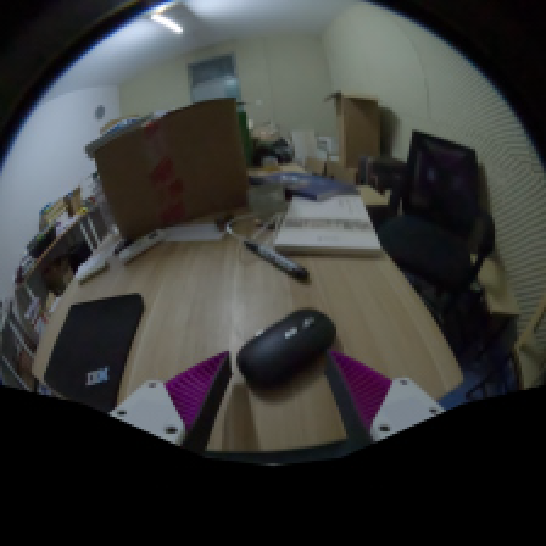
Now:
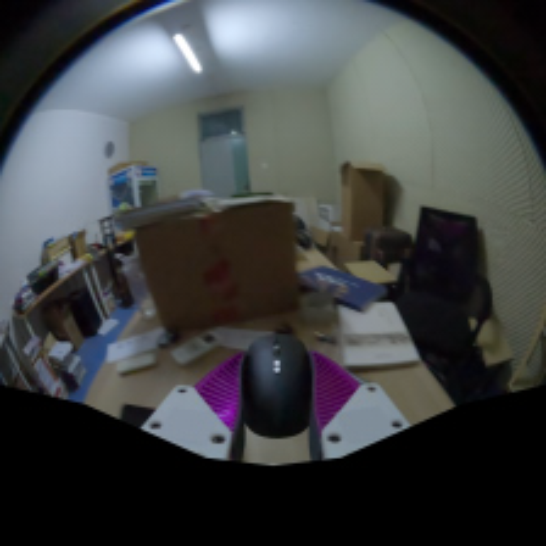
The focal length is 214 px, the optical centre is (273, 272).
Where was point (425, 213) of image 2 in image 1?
[418, 137]
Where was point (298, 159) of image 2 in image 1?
[294, 95]
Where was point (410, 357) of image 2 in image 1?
[369, 244]
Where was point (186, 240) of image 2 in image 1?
[133, 146]
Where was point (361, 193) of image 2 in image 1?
[355, 121]
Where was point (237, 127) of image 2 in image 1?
[229, 71]
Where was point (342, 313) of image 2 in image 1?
[294, 202]
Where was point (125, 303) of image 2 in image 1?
hidden
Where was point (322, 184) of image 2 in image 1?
[321, 118]
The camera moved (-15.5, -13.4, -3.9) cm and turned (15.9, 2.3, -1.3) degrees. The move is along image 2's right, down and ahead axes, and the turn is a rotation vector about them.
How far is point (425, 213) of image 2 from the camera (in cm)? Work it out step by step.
In image 1: (418, 137)
Lens distortion: too large to triangulate
Depth by eye ≈ 106.1 cm
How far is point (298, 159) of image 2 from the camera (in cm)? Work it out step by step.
In image 1: (294, 95)
Lens distortion: too large to triangulate
Depth by eye ≈ 336.0 cm
